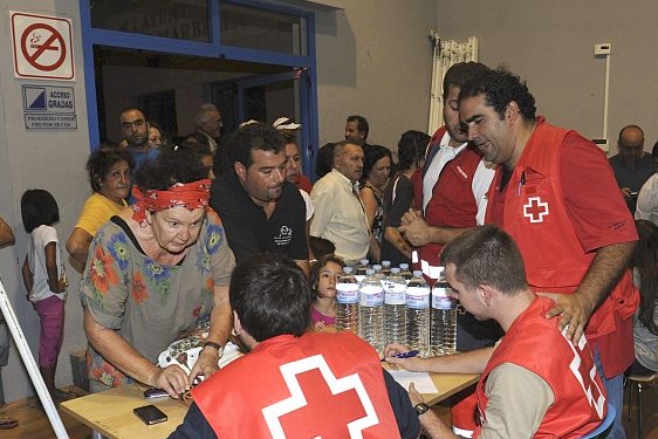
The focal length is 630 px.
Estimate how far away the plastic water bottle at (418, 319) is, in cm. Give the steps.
Edge pixels: (419, 272), (418, 352)
Real size ≈ 34.9 cm
Apparent size = √((419 − 418)² + (352 − 272)²) = 80 px
Distance = focal length × real size ÷ apparent size = 630 × 34.9 ÷ 80 = 274.8 cm
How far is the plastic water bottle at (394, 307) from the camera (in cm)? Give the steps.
Edge pixels: (394, 268), (394, 344)
Real size ≈ 33.7 cm
Apparent size = 344 − 268 = 76 px
Distance = focal length × real size ÷ apparent size = 630 × 33.7 ÷ 76 = 279.4 cm
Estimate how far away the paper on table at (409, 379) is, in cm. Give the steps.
Edge pixels: (387, 370), (438, 392)
Real size ≈ 20.1 cm
Apparent size = √((438 − 387)² + (392 − 370)²) = 56 px
Distance = focal length × real size ÷ apparent size = 630 × 20.1 ÷ 56 = 226.1 cm
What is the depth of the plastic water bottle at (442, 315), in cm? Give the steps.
Edge pixels: (443, 273), (441, 355)
Real size ≈ 35.5 cm
Apparent size = √((443 − 441)² + (355 − 273)²) = 82 px
Distance = focal length × real size ÷ apparent size = 630 × 35.5 ÷ 82 = 272.7 cm
